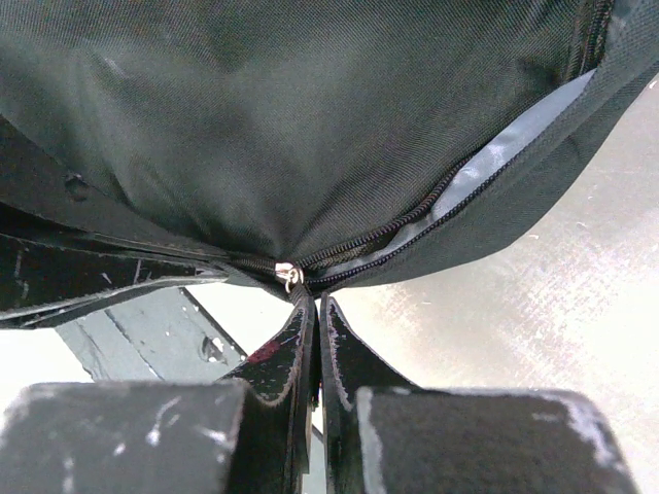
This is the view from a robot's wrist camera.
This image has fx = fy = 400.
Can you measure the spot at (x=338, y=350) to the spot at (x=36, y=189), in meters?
~0.089 meters
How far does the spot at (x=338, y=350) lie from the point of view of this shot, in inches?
~3.7 inches
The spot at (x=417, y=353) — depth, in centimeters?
~22.6 centimeters
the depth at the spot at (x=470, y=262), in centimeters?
~21.2 centimeters
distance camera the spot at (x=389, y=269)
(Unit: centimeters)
~16.6 centimeters
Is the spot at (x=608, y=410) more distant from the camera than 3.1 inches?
yep
